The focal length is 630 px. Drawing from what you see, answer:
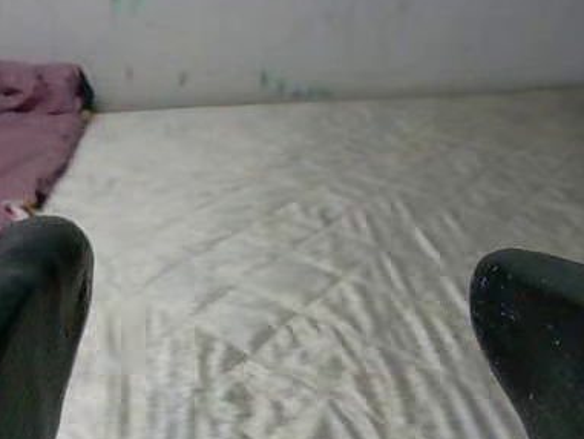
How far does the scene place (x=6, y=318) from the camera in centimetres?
6.9

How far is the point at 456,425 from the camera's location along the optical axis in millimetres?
584

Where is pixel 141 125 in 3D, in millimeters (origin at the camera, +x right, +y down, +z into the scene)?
(-315, -197, 1279)

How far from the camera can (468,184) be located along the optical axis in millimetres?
1048

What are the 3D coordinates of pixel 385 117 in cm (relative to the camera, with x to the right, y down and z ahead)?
(19.5, -21.6, 133.8)

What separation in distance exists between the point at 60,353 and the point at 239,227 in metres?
0.82

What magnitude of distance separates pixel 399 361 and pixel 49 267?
614 mm

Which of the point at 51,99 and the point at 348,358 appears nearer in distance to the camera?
the point at 348,358

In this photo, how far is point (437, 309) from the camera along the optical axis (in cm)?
74.1

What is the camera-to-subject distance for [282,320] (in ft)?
2.36

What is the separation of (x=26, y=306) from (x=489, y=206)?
3.161 feet

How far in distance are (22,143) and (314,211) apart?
1.843 ft

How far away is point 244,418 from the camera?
0.59 meters

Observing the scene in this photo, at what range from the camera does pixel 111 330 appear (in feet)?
2.29

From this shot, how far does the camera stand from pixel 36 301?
75 millimetres

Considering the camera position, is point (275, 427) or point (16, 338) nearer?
point (16, 338)

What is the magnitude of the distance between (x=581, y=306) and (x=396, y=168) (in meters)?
1.04

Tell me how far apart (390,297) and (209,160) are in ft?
1.61

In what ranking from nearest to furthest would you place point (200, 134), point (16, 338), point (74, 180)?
point (16, 338) < point (74, 180) < point (200, 134)

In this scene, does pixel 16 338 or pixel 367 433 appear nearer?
pixel 16 338

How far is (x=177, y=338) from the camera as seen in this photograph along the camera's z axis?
68.8cm

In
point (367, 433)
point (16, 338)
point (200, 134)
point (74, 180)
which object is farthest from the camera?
point (200, 134)

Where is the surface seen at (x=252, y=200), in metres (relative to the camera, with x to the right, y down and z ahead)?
(-0.065, -0.031, 0.985)
